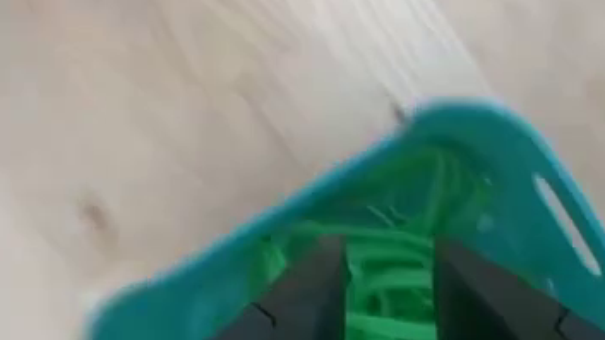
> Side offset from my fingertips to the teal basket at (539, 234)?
right 58 millimetres
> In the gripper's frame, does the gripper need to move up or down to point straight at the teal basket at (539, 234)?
down
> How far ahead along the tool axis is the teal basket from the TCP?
about 75 millimetres
